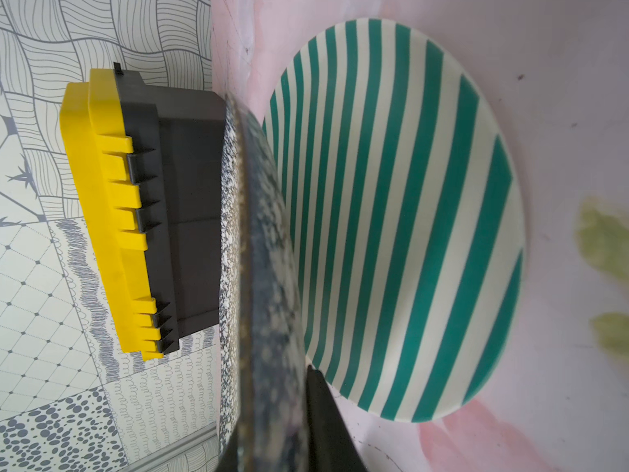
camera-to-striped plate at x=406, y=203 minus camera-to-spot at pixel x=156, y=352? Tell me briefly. My estimate is -0.227 m.
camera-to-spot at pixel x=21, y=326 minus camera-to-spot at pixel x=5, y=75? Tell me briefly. My estimate is 0.141 m.
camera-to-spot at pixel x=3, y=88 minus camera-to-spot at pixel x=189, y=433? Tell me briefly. My estimate is -0.580 m.
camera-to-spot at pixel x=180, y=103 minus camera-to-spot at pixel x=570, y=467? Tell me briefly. My estimate is 0.175 m.
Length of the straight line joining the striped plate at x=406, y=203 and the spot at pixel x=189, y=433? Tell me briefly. Somewhere around 1.070 m.
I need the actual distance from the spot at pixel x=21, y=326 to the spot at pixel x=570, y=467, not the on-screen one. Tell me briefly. I'd say 0.711 m.
